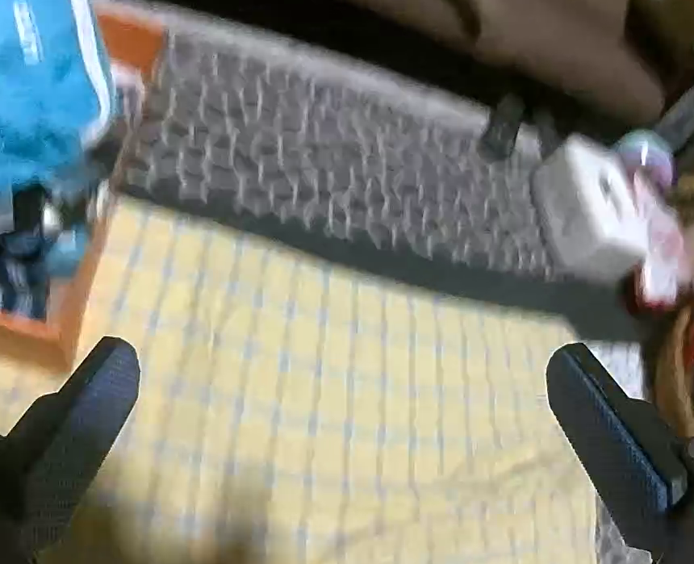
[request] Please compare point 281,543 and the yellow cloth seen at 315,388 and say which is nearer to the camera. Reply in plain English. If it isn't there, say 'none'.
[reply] Should be point 281,543.
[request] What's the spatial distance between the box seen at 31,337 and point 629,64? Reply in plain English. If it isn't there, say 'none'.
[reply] roughly 164.7 centimeters
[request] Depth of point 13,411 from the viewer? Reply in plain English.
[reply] It's about 27.8 centimeters away.
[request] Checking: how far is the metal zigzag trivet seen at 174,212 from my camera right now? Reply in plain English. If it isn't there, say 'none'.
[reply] none
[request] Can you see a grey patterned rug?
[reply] yes
